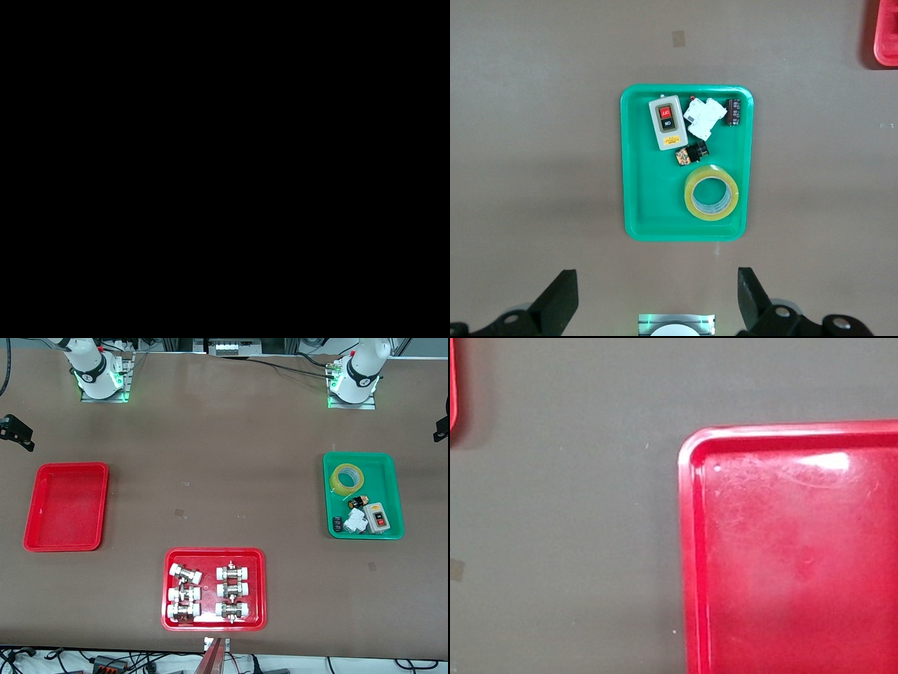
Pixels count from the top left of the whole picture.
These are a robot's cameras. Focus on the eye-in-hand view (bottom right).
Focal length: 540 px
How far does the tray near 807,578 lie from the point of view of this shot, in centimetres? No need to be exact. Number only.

57

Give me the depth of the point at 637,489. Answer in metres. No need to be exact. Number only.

0.59

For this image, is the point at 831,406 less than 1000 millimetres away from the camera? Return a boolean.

true

